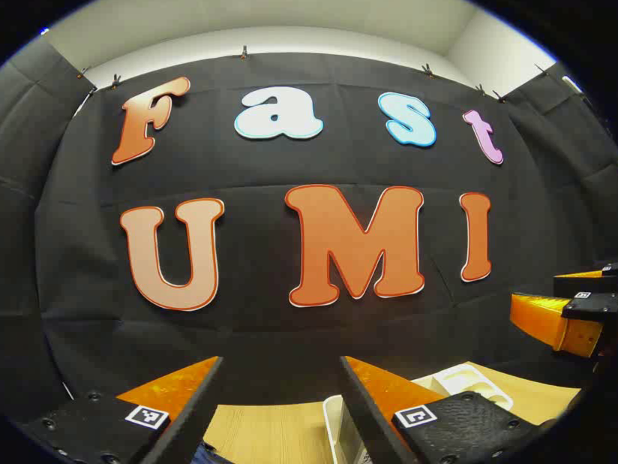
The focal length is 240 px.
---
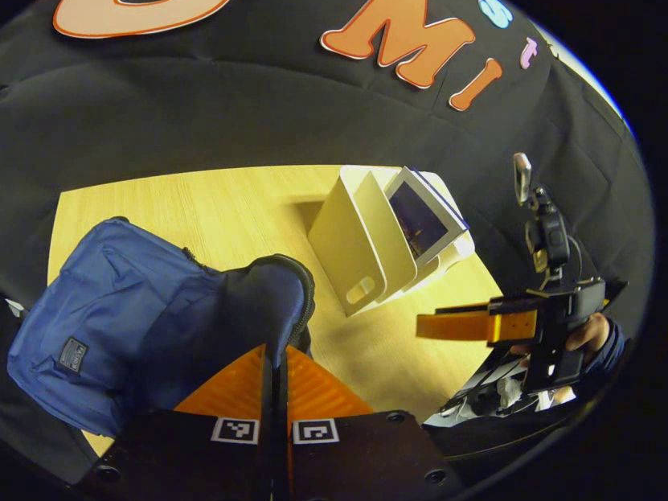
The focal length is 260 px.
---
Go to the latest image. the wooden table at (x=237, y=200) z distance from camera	54 cm
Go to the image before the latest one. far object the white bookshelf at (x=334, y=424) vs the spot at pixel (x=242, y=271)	The spot at pixel (x=242, y=271)
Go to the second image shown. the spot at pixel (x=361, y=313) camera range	51 cm
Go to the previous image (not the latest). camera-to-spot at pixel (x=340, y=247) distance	58 cm
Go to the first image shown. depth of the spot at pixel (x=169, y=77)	59 cm
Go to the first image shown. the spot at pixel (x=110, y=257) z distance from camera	51 cm
